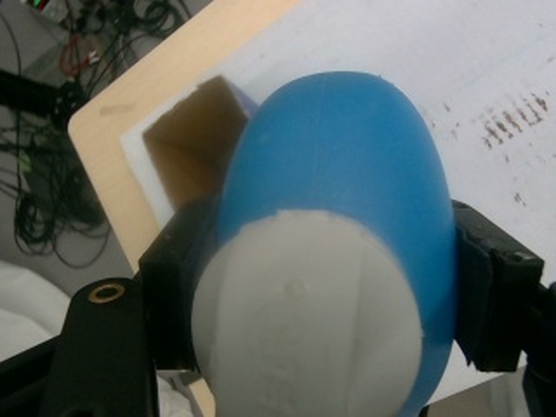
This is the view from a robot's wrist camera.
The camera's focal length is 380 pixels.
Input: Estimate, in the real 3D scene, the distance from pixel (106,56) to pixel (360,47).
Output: 115.0 cm
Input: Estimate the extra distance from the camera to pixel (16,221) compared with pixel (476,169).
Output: 102.0 cm
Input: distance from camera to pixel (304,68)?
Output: 46.8 cm
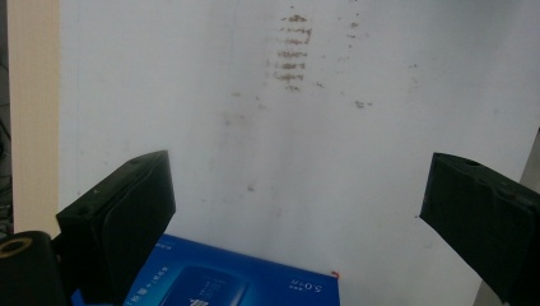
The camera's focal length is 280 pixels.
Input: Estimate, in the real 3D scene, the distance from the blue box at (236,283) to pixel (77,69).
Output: 29.3 cm
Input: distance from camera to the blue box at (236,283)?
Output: 26.6 cm
